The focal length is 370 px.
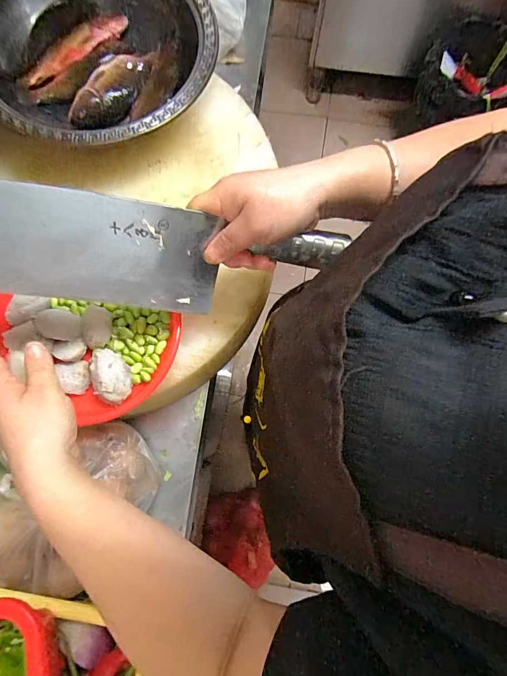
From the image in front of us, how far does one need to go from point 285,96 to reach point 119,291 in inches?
63.17

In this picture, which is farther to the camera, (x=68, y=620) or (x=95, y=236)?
(x=68, y=620)

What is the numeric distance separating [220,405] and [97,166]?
36.17 inches

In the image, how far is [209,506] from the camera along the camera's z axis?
99.6cm

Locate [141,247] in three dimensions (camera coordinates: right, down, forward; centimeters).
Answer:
(-9.1, -7.0, 29.4)

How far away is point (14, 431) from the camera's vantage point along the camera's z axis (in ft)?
0.807

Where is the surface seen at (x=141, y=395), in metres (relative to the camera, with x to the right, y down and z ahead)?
(-0.109, 0.057, 0.348)

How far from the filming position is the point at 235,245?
295 mm

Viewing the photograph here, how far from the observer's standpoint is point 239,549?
91.8 centimetres

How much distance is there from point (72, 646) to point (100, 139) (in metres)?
0.488

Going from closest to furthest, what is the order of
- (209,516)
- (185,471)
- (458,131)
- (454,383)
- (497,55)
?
(454,383), (458,131), (185,471), (209,516), (497,55)

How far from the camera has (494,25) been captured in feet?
4.197

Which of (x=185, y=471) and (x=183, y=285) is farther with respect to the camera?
(x=185, y=471)

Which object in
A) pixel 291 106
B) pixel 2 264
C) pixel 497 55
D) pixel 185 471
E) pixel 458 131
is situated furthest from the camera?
pixel 291 106

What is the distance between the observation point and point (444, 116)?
4.149ft

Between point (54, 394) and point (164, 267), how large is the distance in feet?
0.434

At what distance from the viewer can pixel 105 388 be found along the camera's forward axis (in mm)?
335

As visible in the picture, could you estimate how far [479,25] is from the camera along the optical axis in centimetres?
128.7

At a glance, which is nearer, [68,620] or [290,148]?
[68,620]

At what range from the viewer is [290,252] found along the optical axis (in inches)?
12.67

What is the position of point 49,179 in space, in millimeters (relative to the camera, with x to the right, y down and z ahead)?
(-231, -175, 417)

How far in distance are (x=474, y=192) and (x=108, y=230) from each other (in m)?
0.234

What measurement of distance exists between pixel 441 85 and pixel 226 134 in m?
1.086
